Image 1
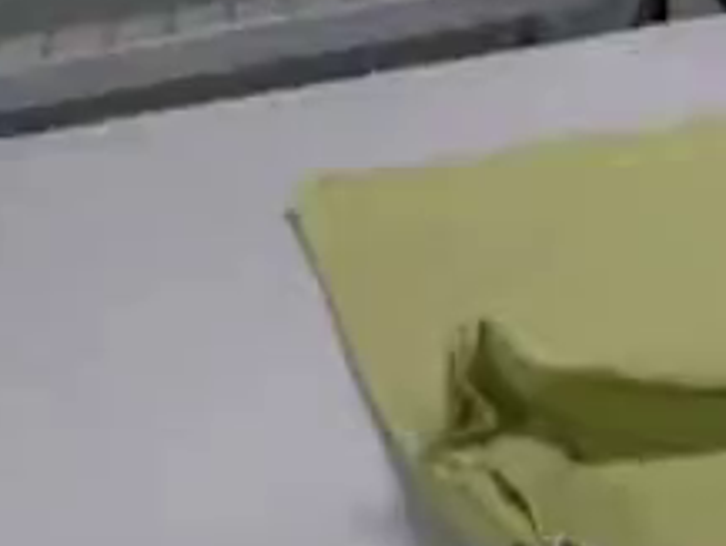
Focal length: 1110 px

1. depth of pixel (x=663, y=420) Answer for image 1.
Around 27.4 cm
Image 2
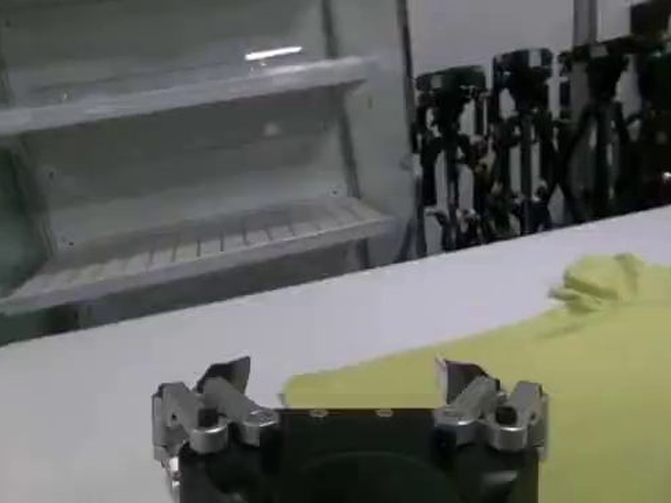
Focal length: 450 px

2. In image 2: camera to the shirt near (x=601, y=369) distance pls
Around 34.7 cm
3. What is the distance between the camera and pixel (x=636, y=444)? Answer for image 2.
Around 27.3 cm
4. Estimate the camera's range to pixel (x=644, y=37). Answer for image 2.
Around 126.7 cm
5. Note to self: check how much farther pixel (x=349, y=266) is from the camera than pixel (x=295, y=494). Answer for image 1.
Around 10.6 cm
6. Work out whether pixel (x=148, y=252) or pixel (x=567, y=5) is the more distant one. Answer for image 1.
Pixel (x=567, y=5)
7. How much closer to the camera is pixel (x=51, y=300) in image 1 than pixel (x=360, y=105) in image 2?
79.0 cm
